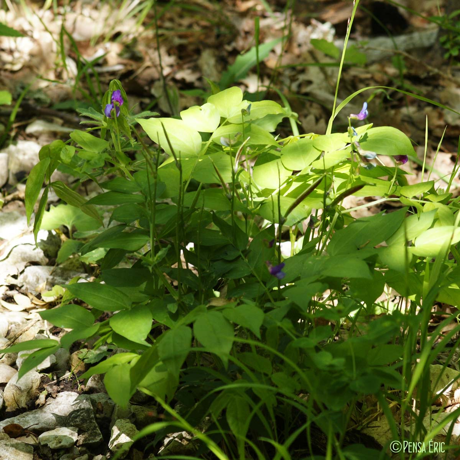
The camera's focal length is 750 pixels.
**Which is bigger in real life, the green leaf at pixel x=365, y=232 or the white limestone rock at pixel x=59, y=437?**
The green leaf

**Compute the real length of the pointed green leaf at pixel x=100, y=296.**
5.1 centimetres

